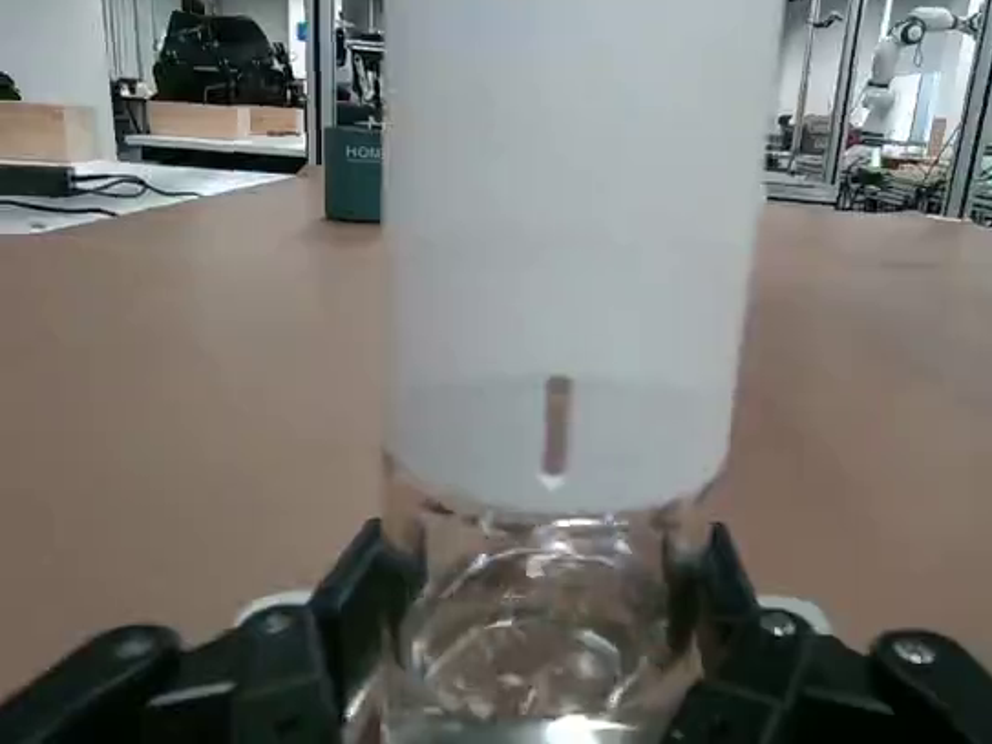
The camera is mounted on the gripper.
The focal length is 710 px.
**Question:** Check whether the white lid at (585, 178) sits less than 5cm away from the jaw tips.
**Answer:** No

